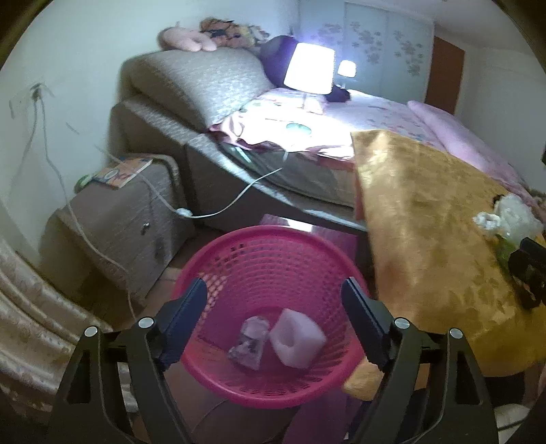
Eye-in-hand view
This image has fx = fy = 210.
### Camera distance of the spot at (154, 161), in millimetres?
691 millimetres

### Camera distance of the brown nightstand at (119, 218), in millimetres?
540 millimetres

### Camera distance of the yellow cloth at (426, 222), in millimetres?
197 millimetres

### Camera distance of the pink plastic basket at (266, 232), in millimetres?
270 millimetres

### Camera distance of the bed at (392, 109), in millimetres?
1341 millimetres

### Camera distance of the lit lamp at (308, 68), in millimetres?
556 millimetres

